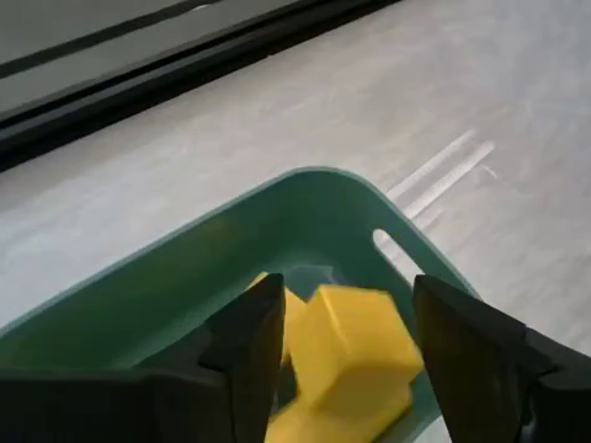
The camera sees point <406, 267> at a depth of 16.5 cm.
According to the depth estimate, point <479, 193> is 24.8 cm from the camera.
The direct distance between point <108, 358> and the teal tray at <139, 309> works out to 2.6 cm.
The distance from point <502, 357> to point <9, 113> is 26.3 cm.
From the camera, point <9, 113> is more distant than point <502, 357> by 16.0 cm.
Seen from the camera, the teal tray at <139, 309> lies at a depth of 15.6 cm.
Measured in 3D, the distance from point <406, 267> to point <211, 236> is 8.1 cm.
